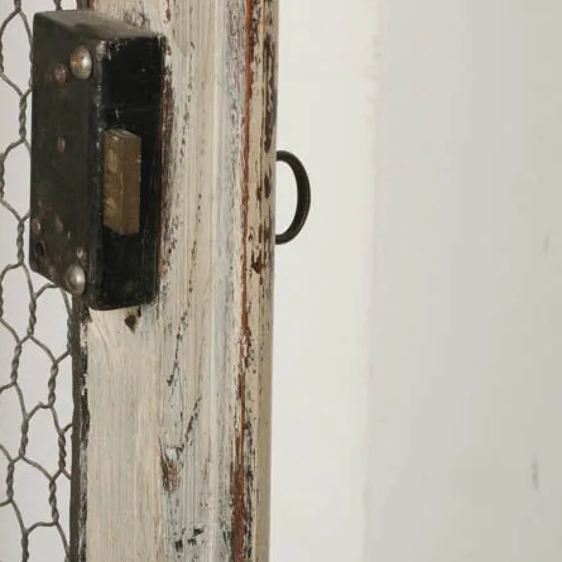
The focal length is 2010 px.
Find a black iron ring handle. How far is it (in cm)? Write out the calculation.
Location: (299, 196)
Endpoints: (294, 155), (294, 238)
Apparent size = 238 - 155 = 83 px
True size ~ 2.4 cm
Distance = focal length * true size / apparent size = 2010 * 2.4 / 83 = 58.1 cm
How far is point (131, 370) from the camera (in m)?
0.482
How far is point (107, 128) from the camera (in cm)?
46.3
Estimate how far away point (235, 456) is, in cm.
46.5
